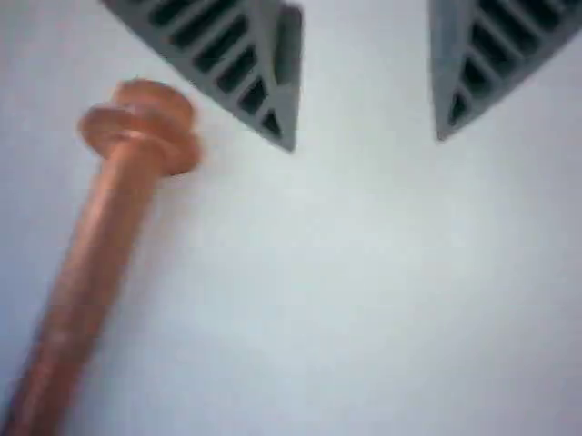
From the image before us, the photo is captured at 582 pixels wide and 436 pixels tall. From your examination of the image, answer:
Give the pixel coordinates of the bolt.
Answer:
[101, 272]

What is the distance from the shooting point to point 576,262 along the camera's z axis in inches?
6.64

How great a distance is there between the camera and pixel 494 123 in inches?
5.89

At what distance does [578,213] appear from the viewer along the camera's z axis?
0.526 ft

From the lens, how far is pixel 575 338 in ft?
0.601
